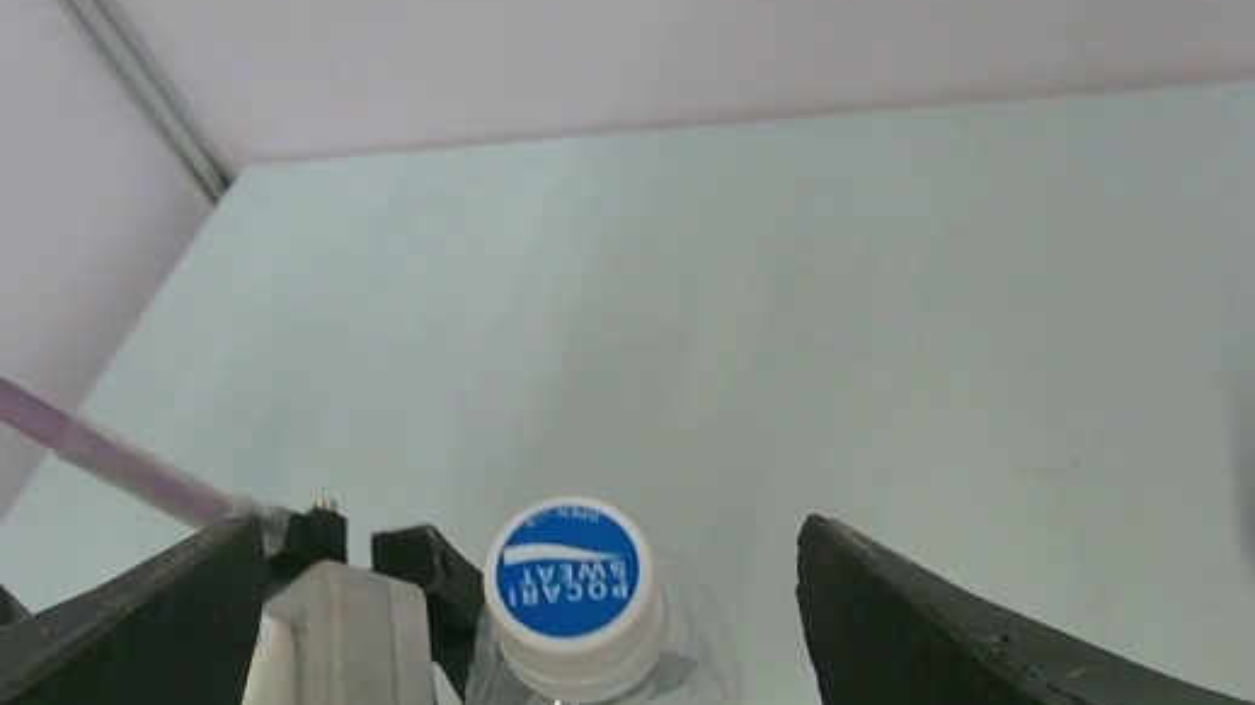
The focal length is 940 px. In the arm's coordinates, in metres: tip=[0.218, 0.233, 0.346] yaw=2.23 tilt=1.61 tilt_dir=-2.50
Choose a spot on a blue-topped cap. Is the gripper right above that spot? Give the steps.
Blue-topped cap: pixel (575, 599)
Going straight down, the gripper lands at: (580, 618)
Offset right in the picture ≈ 0.000 m
Offset up in the picture ≈ 0.002 m
Picture right, in the arm's axes = (cos(yaw), sin(yaw)) = (cos(2.23), sin(2.23)) = (-0.612, 0.790)
Picture up, in the arm's axes = (-sin(yaw), cos(yaw)) = (-0.790, -0.612)
Move = offset right * picture right + offset up * picture up = 0.000 * (-0.612, 0.790) + 0.002 * (-0.790, -0.612) = (-0.002, -0.001) m
Goal = tip + move = (0.218, 0.233) + (-0.002, -0.001) = (0.216, 0.232) m
Distance to move = sqrt((-0.002)^2 + (-0.001)^2) = 0.002 m
Lined up (within 0.02 m)? 0.002 < 0.02, so yes
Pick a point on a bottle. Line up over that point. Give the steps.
Bottle: pixel (602, 696)
Going straight down, the gripper lands at: (580, 618)
Offset right in the picture ≈ -0.003 m
Offset up in the picture ≈ -0.005 m
Picture right, in the arm's axes = (cos(yaw), sin(yaw)) = (cos(2.23), sin(2.23)) = (-0.612, 0.790)
Picture up, in the arm's axes = (-sin(yaw), cos(yaw)) = (-0.790, -0.612)
Move = offset right * picture right + offset up * picture up = -0.003 * (-0.612, 0.790) + (-0.005) * (-0.790, -0.612) = (0.006, 0.001) m
Goal = tip + move = (0.218, 0.233) + (0.006, 0.001) = (0.224, 0.234) m
Distance to move = sqrt(0.006^2 + 0.001^2) = 0.006 m
Lined up before moving (within 0.02 m)? 0.006 < 0.02, so yes
